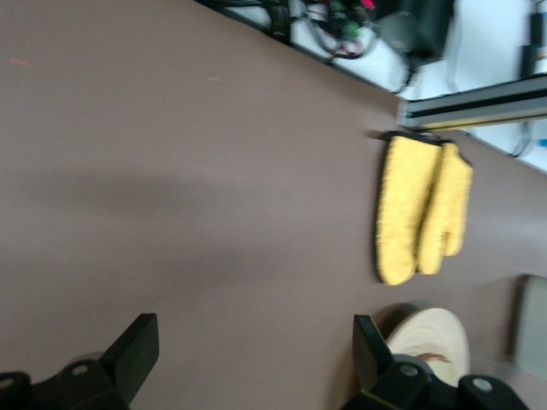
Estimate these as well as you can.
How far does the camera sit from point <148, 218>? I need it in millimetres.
305 millimetres
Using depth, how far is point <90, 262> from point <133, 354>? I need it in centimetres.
18.5 centimetres
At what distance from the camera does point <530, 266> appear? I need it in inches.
35.8 inches
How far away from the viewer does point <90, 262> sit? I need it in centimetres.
27.9 centimetres
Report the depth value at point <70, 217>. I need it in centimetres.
26.9 centimetres
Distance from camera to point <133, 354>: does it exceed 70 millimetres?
Yes
